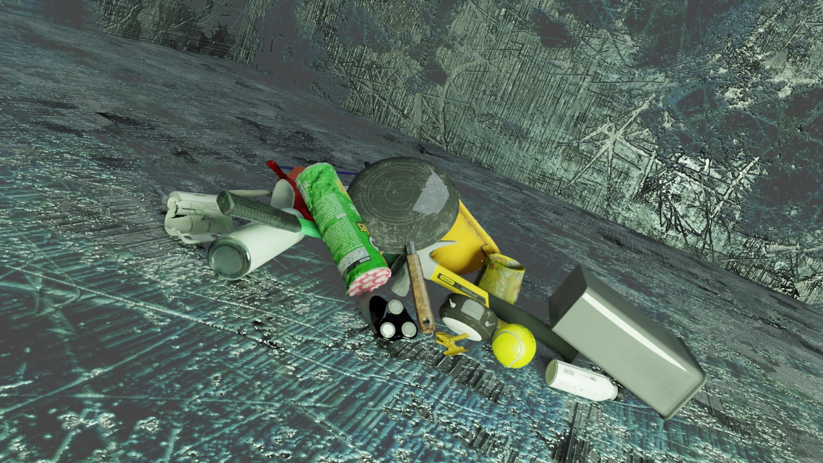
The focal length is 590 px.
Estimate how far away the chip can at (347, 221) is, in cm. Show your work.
Edge pixels: (312, 164), (372, 290)
True size across the view ≈ 22.2 cm
Size in pixels = √((372 − 312)² + (290 − 164)²) = 140 px
Depth = focal length × true size ÷ size in pixels = 590 × 22.2 ÷ 140 = 93.6 cm
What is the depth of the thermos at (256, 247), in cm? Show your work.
Edge pixels: (219, 276), (290, 231)
True size across the view ≈ 13.2 cm
Size in pixels = √((290 − 219)² + (276 − 231)²) = 84 px
Depth = focal length × true size ÷ size in pixels = 590 × 13.2 ÷ 84 = 92.7 cm
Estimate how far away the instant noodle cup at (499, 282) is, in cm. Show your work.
Edge pixels: (480, 268), (520, 288)
True size across the view ≈ 7.9 cm
Size in pixels = √((520 − 480)² + (288 − 268)²) = 45 px
Depth = focal length × true size ÷ size in pixels = 590 × 7.9 ÷ 45 = 103.6 cm
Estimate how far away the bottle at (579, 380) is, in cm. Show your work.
Edge pixels: (546, 370), (622, 395)
True size across the view ≈ 12.1 cm
Size in pixels = √((622 − 546)² + (395 − 370)²) = 80 px
Depth = focal length × true size ÷ size in pixels = 590 × 12.1 ÷ 80 = 89.2 cm
